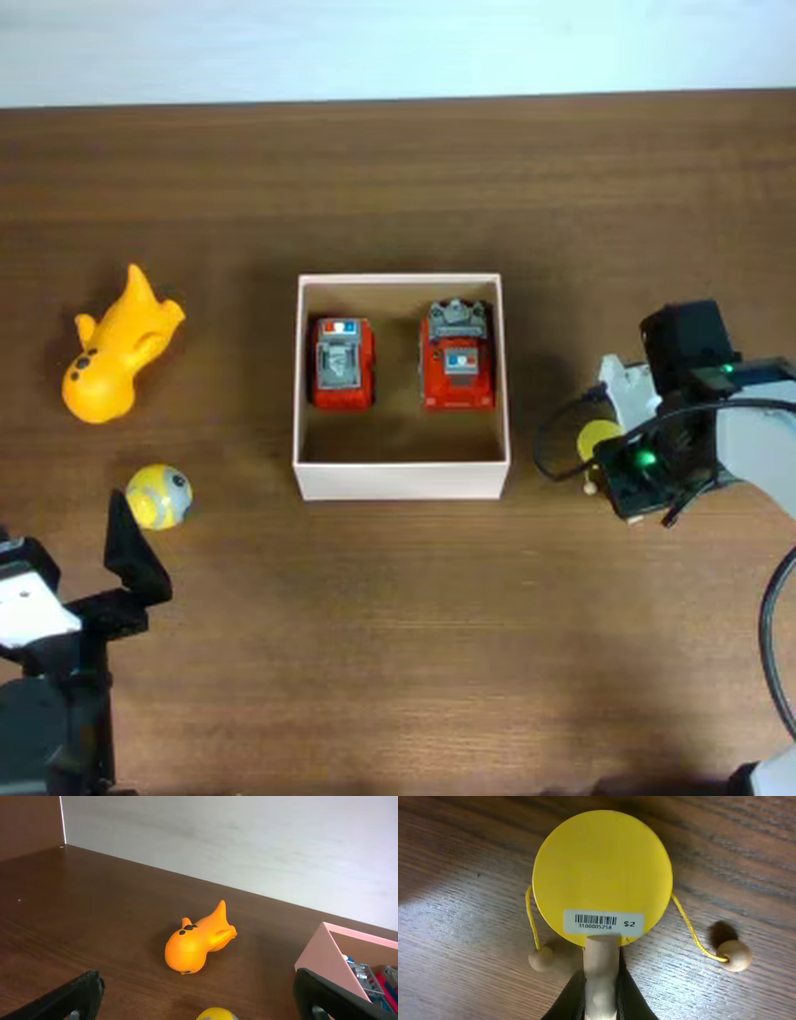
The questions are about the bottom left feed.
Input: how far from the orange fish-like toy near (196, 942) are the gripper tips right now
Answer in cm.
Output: 19.1cm.
